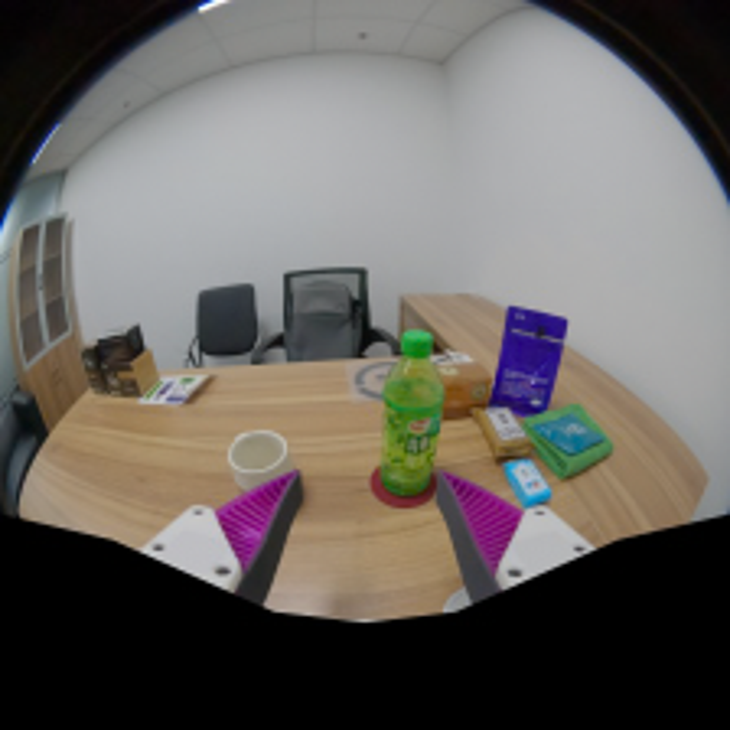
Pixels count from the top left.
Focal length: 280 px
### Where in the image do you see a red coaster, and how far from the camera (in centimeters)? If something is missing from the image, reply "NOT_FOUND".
(x=399, y=500), 32.5 centimeters

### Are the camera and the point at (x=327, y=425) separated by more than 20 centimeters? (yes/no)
yes

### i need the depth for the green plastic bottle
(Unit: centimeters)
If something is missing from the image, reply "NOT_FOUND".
approx. 28.3 centimeters

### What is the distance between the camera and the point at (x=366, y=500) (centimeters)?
approx. 33.0 centimeters

